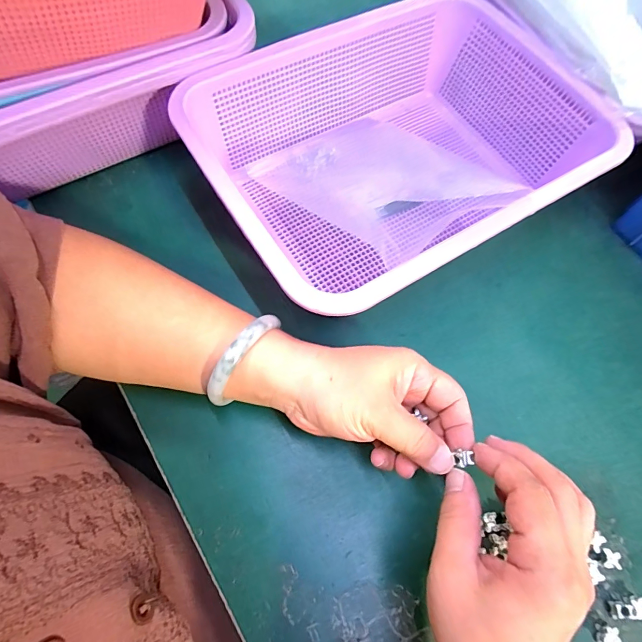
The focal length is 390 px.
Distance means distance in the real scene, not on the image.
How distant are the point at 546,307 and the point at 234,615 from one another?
12.97 inches

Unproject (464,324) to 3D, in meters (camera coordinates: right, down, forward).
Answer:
(0.119, 0.004, 0.322)

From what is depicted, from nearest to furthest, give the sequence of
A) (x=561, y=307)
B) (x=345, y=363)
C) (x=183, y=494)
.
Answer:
1. (x=345, y=363)
2. (x=183, y=494)
3. (x=561, y=307)

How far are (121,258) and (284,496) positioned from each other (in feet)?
0.623

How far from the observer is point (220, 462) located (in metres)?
0.263

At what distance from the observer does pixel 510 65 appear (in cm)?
37.0

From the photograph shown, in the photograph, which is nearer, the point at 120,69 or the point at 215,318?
the point at 215,318

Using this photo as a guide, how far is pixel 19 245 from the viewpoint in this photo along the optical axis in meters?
0.205

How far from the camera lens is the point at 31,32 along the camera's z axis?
0.823ft

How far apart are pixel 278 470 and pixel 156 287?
0.146 metres

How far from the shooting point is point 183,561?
0.275 m

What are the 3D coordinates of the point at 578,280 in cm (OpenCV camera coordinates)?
(22.9, -3.5, 34.9)

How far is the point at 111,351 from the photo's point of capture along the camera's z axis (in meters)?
0.238

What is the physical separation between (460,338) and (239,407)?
0.604 feet

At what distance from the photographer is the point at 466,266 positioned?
13.43 inches

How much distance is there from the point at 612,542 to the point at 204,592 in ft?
0.948

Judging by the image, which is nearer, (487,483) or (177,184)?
(487,483)

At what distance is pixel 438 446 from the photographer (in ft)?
0.715

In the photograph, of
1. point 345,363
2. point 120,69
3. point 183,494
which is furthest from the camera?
point 120,69

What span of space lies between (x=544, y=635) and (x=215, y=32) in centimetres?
42.3

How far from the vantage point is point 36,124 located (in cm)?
26.8

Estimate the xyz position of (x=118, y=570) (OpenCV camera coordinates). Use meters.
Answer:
(-0.096, 0.118, 0.176)

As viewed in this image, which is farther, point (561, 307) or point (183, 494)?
point (561, 307)
